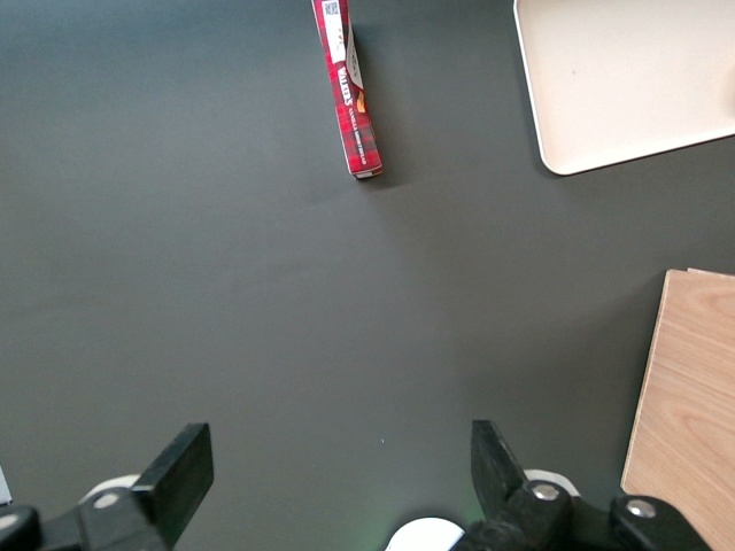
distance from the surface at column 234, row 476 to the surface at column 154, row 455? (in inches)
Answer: Approx. 5.4 in
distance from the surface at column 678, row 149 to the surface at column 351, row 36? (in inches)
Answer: Approx. 19.0 in
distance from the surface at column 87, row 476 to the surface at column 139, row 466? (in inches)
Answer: Approx. 3.6 in
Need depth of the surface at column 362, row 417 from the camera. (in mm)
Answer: Approx. 705 mm
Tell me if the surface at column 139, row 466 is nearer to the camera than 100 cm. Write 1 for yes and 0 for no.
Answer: 1
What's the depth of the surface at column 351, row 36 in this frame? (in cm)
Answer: Approx. 56.3 cm
